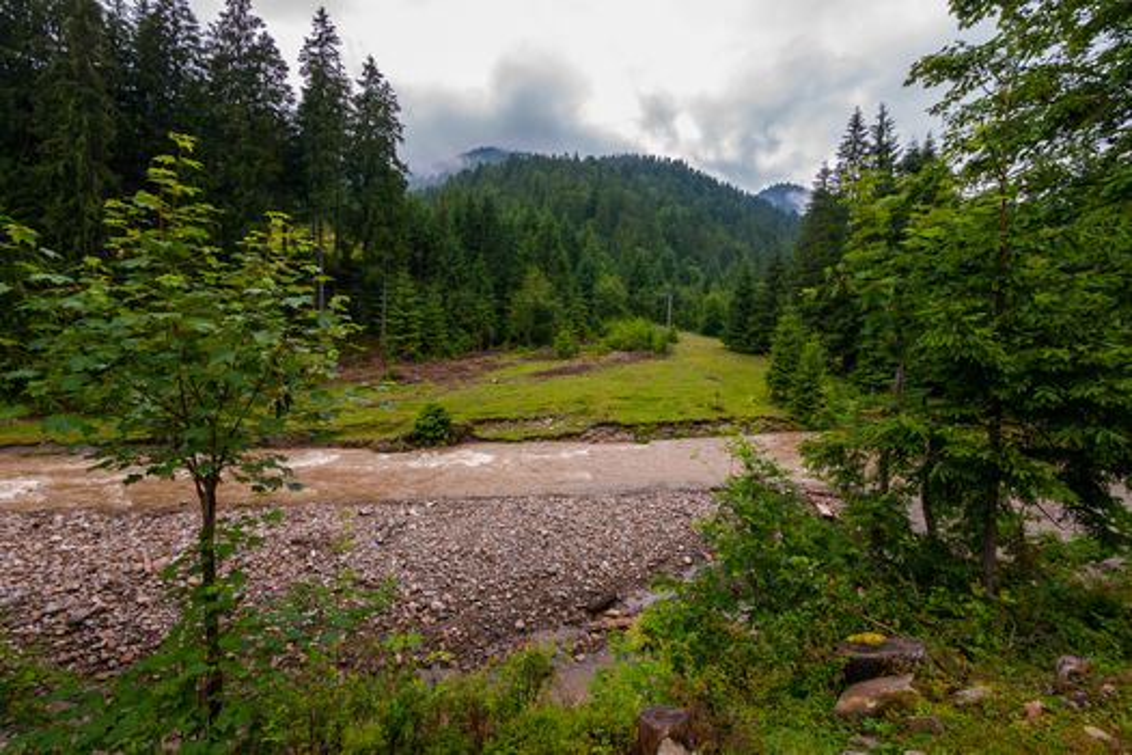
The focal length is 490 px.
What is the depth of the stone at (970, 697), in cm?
387.3
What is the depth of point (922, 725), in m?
3.63
